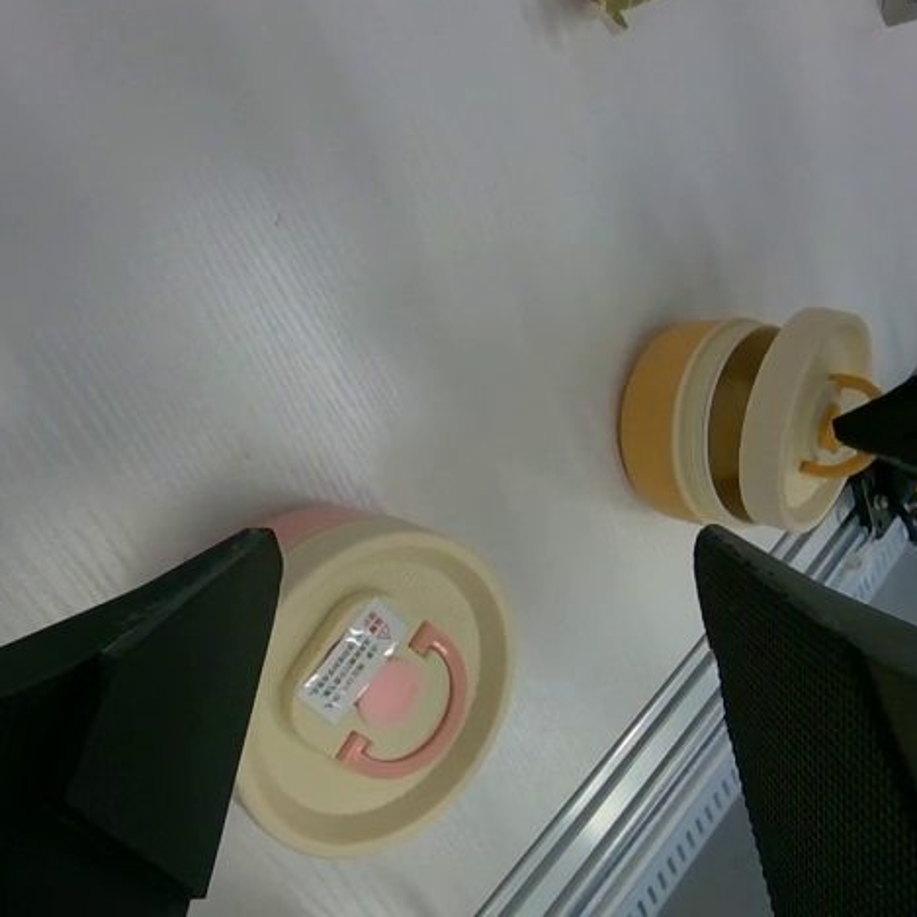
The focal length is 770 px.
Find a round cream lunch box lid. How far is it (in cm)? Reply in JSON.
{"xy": [323, 808], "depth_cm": 25.9}
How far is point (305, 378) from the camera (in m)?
0.30
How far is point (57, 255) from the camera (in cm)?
24.4
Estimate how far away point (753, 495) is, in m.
0.39
